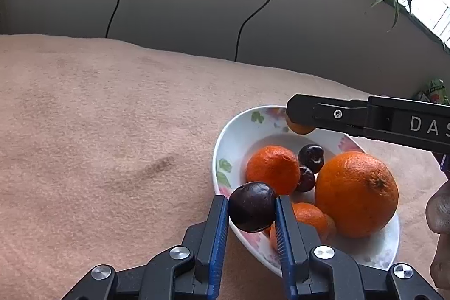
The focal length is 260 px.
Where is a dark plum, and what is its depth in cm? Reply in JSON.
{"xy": [252, 206], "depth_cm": 11.2}
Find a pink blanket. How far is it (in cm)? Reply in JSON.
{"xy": [65, 151], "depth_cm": 16.0}
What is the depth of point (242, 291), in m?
0.146
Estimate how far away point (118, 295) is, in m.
0.060
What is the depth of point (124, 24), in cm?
37.1
